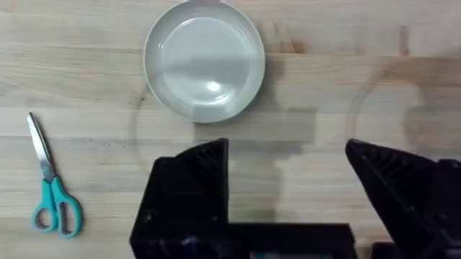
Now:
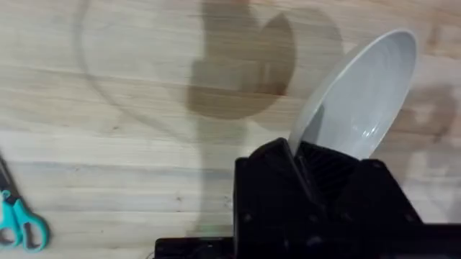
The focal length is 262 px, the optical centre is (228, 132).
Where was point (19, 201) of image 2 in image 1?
[56, 179]
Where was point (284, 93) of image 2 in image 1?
[304, 51]
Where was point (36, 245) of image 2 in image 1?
[70, 230]
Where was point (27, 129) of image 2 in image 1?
[67, 105]
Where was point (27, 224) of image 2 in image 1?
[63, 204]
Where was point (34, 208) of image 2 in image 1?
[70, 189]
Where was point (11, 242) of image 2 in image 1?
[48, 225]
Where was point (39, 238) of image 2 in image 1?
[73, 221]
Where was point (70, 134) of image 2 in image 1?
[103, 108]
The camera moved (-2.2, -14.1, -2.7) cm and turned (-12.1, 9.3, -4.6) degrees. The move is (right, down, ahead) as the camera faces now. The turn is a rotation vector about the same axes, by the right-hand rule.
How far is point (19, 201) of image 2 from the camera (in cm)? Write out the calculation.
In image 1: (56, 179)
Lens distortion: small
Corrected for the turn = (56, 179) rotated by (12.1, -9.3, 4.6) degrees = (-12, 108)
Disparity in y = 108 - 201 = -93 px
Pixels from centre = 108 - 132 = -24 px
Depth = (focal length * move down - pixels from centre * move ahead) / disparity = (262 * (-14.1) - (-24) * (-2.7)) / (-93) = (-3694.2 - 64.8) / (-93) = -3759 / (-93) = 40.4 cm
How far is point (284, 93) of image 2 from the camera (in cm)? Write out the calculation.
In image 1: (304, 51)
Lens distortion: small
Corrected for the turn = (304, 51) rotated by (12.1, -9.3, 4.6) degrees = (273, -5)
Disparity in y = -5 - 93 = -98 px
Pixels from centre = -5 - 132 = -137 px
Depth = (focal length * move down - pixels from centre * move ahead) / disparity = (262 * (-14.1) - (-137) * (-2.7)) / (-98) = (-3694.2 - 369.9) / (-98) = -4064.1 / (-98) = 41.5 cm
